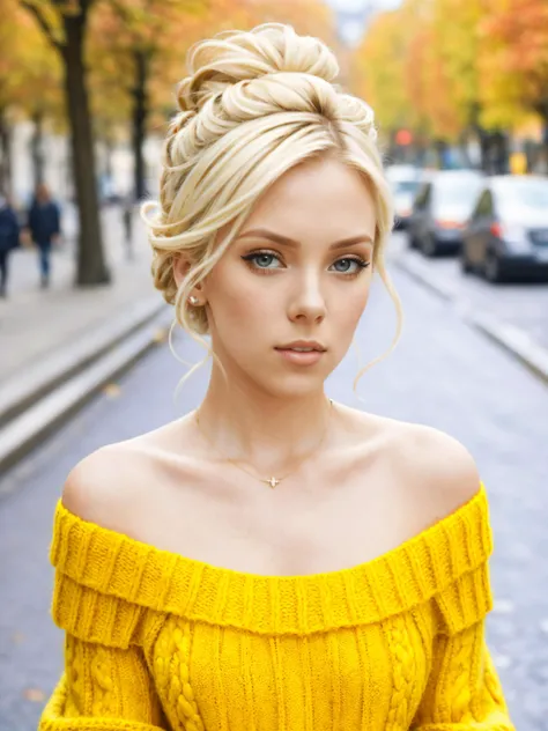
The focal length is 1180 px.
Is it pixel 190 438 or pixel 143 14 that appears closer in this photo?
pixel 190 438

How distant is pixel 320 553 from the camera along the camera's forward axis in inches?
69.3

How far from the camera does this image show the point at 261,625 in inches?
66.9

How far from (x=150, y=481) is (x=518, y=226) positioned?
18.5m

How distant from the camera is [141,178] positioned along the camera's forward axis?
113 feet

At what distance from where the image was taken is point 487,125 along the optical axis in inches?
1746

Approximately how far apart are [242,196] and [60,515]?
0.58 meters

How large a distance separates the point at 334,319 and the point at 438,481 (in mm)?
329

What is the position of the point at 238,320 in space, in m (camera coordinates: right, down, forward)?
(-0.05, -0.06, 1.69)

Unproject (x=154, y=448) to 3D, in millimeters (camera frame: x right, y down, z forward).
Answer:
(-189, 131, 1862)

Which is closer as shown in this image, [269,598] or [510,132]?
[269,598]

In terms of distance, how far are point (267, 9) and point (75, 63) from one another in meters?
16.4

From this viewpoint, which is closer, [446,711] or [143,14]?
[446,711]

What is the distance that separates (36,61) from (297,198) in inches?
1271

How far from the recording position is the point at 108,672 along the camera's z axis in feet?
5.78

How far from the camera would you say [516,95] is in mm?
38750

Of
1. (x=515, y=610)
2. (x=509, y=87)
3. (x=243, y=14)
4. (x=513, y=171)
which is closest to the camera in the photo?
(x=515, y=610)

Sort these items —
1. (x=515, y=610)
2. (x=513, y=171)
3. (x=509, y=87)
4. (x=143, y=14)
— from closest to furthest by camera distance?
(x=515, y=610)
(x=143, y=14)
(x=509, y=87)
(x=513, y=171)

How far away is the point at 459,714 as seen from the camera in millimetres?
1839

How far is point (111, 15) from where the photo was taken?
3102 cm

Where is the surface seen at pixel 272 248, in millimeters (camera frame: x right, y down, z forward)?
(-2, -166, 1664)

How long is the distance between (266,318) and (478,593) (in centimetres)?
56

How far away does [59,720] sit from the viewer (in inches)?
70.5
